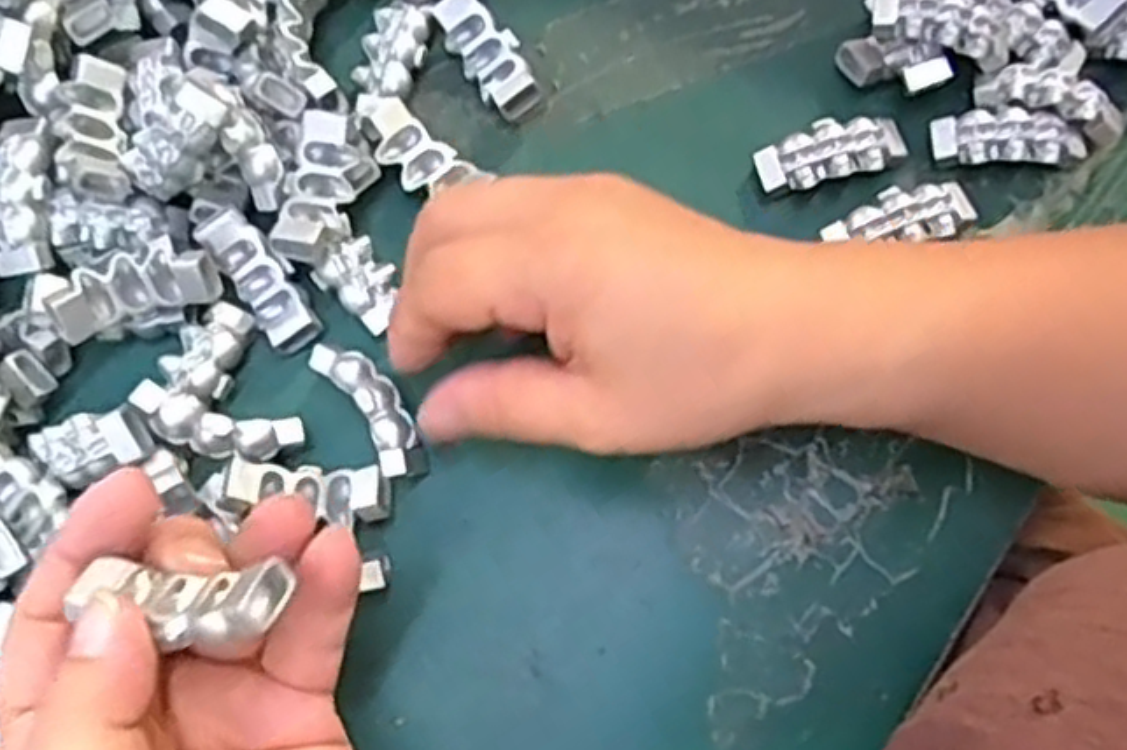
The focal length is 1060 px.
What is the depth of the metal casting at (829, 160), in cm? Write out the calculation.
Edge pixels: (754, 171), (900, 134)
Real size ≈ 4.9 cm
Size in the image = √((900 - 754)² + (171 - 134)²) = 151 px
Distance = focal length × real size / size in the image = 1060 × 4.9 / 151 = 34.4 cm
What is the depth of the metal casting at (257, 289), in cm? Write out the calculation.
Edge pixels: (211, 210), (306, 345)
Real size ≈ 5.1 cm
Size in the image = √((306 - 211)² + (345 - 210)²) = 165 px
Distance = focal length × real size / size in the image = 1060 × 5.1 / 165 = 32.8 cm
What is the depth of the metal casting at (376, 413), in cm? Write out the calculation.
Edge pixels: (319, 343), (411, 478)
Real size ≈ 4.9 cm
Size in the image = √((411 - 319)² + (478 - 343)²) = 163 px
Distance = focal length × real size / size in the image = 1060 × 4.9 / 163 = 31.9 cm
